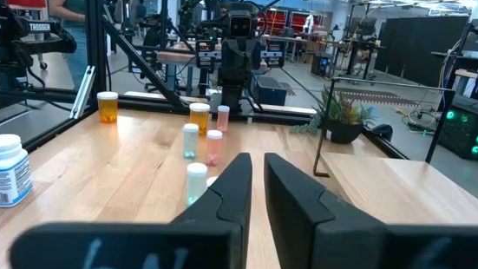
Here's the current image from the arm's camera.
Q1. Estimate how much forward motion is left before the fingertips come level with the white bottle at <3, 166>. (in centimetres) Leave out the unit.
A1. 20.0

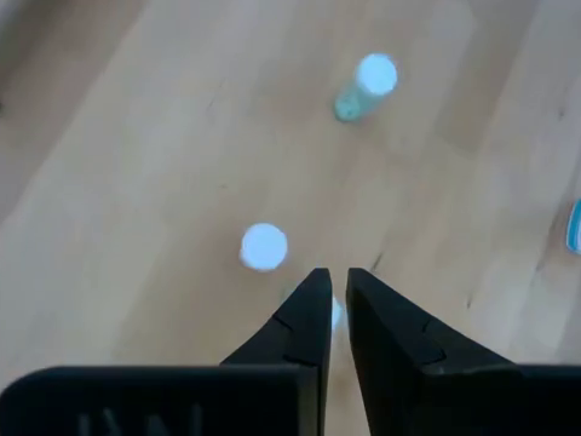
Q2. Estimate how much forward motion is left before the fingertips come level with the white cap at <265, 244>. (in centimetres) Leave out the unit.
A2. 11.0

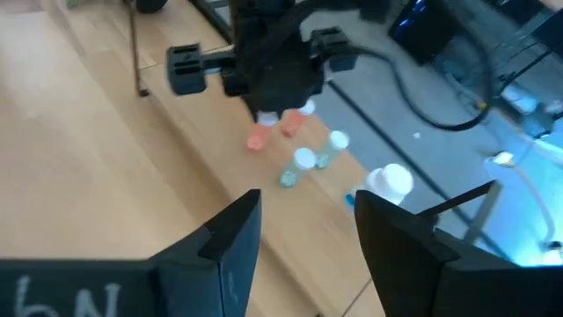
Q3. Estimate how much forward motion is left before the fingertips come level with the round white cap at <339, 139>. (in centimetres) Leave out the unit.
A3. 25.2

